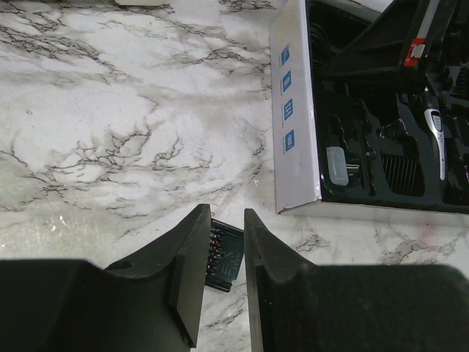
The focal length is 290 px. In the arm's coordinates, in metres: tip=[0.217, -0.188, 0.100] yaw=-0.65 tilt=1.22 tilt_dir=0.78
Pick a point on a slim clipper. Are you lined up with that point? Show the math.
Slim clipper: pixel (437, 136)
Where the gripper would land if lowered straight down: (187, 236)
Gap right in the picture ≈ 0.244 m
Gap up in the picture ≈ 0.107 m
Picture right, in the arm's axes = (cos(yaw), sin(yaw)) = (cos(-0.65), sin(-0.65)) = (0.796, -0.605)
Picture up, in the arm's axes = (-sin(yaw), cos(yaw)) = (0.605, 0.796)
Move = gap right × picture right + gap up × picture up = 0.244 × (0.796, -0.605) + 0.107 × (0.605, 0.796) = (0.259, -0.062) m
Target = tip + move = (0.217, -0.188) + (0.259, -0.062) = (0.476, -0.250) m
Distance to move = √(0.259² + (-0.062)²) = 0.266 m
Lined up (within 0.02 m)? 0.266 ≥ 0.02, so no
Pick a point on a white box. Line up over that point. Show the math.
White box: pixel (297, 147)
Where the gripper would land if lowered straight down: (187, 236)
Gap right in the picture ≈ 0.077 m
Gap up in the picture ≈ 0.070 m
Picture right, in the arm's axes = (cos(yaw), sin(yaw)) = (cos(-0.65), sin(-0.65)) = (0.796, -0.605)
Picture up, in the arm's axes = (-sin(yaw), cos(yaw)) = (0.605, 0.796)
Move = gap right × picture right + gap up × picture up = 0.077 × (0.796, -0.605) + 0.070 × (0.605, 0.796) = (0.104, 0.009) m
Target = tip + move = (0.217, -0.188) + (0.104, 0.009) = (0.321, -0.179) m
Distance to move = √(0.104² + 0.009²) = 0.104 m
Lined up already (within 0.02 m)? 0.104 ≥ 0.02, so no
